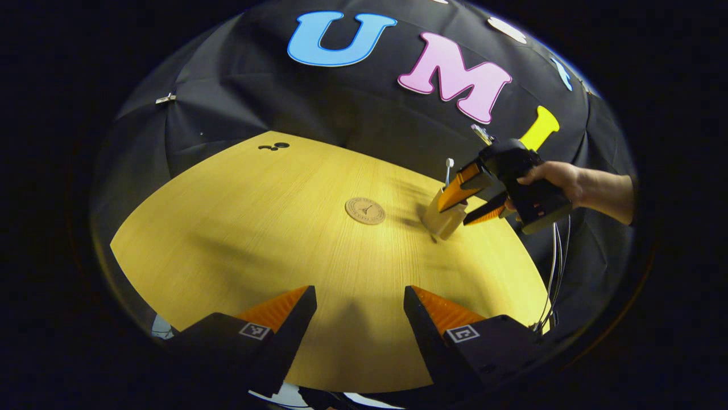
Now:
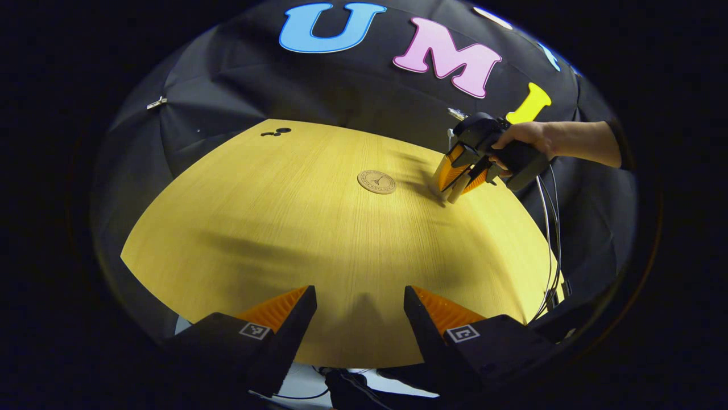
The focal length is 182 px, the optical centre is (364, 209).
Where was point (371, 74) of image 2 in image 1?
[375, 94]
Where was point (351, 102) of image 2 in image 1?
[352, 122]
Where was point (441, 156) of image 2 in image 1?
[440, 185]
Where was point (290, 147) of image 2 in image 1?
[285, 164]
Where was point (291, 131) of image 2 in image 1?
[289, 146]
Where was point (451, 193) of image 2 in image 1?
[442, 226]
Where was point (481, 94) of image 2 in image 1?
[486, 120]
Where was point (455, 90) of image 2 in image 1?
[459, 114]
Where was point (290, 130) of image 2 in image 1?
[288, 145]
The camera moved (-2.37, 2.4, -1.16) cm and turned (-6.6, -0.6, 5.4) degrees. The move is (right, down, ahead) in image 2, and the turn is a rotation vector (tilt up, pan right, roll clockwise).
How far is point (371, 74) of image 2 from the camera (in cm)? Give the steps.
In image 1: (375, 94)
Lens distortion: too large to triangulate
Depth by eye ≈ 43.4 cm
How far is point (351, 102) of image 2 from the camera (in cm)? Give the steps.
In image 1: (352, 122)
Lens distortion: too large to triangulate
Depth by eye ≈ 53.7 cm
